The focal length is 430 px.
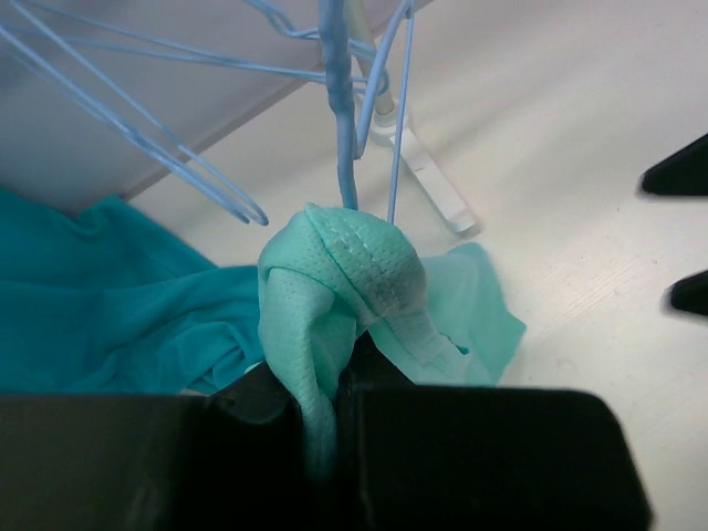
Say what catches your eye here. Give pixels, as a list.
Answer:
- pale-blue hanger [343,121]

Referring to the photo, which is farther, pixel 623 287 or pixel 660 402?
pixel 623 287

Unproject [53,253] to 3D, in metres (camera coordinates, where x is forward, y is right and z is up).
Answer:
(0.538, -0.373, 0.023)

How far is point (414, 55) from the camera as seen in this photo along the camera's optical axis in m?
0.619

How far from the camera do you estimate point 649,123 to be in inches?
20.04

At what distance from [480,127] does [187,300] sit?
17.07 inches

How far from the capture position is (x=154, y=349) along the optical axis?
1.702ft

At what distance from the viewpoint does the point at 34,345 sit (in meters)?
0.405

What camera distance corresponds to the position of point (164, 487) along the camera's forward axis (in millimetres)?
39

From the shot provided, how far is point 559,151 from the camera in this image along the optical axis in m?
0.523

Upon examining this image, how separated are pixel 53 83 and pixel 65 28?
68 mm

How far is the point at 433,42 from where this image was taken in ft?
2.032

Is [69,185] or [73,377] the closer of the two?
[73,377]

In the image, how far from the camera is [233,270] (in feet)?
1.795

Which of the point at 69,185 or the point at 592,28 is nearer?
the point at 592,28

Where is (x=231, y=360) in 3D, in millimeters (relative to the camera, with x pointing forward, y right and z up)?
(507, -138, -103)

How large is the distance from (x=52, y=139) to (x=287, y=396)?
2.033 ft

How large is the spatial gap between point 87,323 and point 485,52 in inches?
24.44
